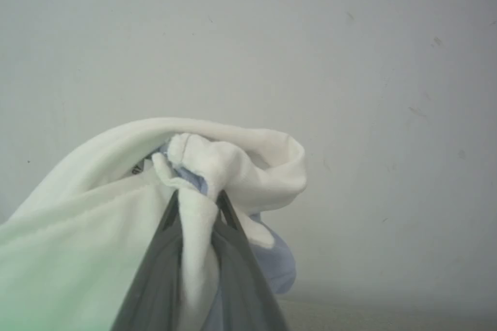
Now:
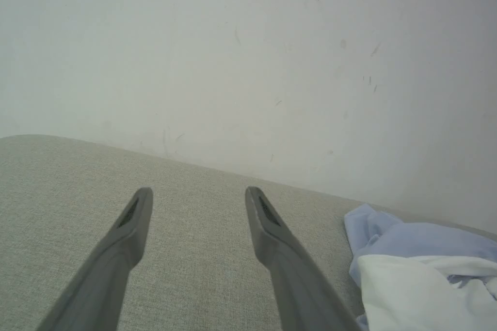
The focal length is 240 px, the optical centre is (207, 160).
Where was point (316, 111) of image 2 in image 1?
[452, 238]
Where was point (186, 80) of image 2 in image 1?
[282, 211]
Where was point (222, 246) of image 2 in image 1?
out of view
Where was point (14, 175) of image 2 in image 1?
out of view
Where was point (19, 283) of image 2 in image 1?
out of view
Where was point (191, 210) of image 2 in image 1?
out of view
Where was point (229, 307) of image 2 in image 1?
out of view
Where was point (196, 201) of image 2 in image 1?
out of view
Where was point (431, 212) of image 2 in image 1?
out of view
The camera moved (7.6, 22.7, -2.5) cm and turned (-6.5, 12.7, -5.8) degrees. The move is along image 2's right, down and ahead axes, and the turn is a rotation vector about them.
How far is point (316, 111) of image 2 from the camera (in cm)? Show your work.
Match in image 1: (452, 238)
Lens distortion: too large to triangulate
Depth ≈ 51.5 cm
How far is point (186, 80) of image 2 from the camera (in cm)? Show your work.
Match in image 1: (282, 211)
Lens distortion: small
With the camera's turn undone = (282, 211) rotated by (6.5, -12.7, 5.8) degrees = (222, 186)
Parallax in y = 186 − 80 = 106 px
Pixels from centre = 186 − 160 = 26 px
Depth = (focal length × move down − pixels from centre × move ahead) / parallax = (240 × 22.7 − 26 × (-2.5)) / 106 = (5448 − (-65)) / 106 = 5513 / 106 = 52.0 cm
